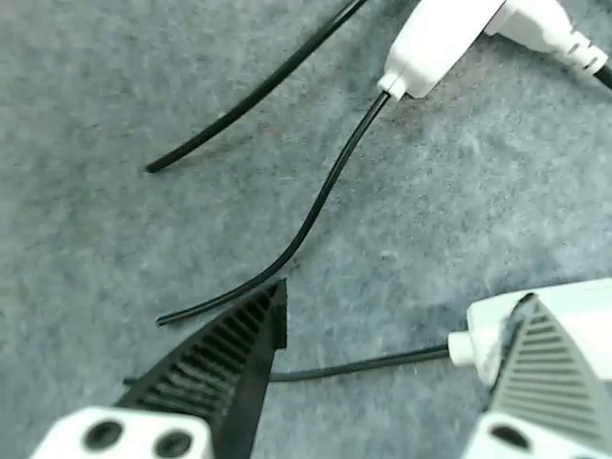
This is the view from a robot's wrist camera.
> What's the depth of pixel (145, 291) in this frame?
178 millimetres
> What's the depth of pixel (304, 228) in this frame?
157 millimetres
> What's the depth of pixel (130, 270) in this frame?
179 millimetres
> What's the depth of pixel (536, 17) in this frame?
134 millimetres
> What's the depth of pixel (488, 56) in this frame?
154 millimetres
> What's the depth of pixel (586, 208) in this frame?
147 millimetres
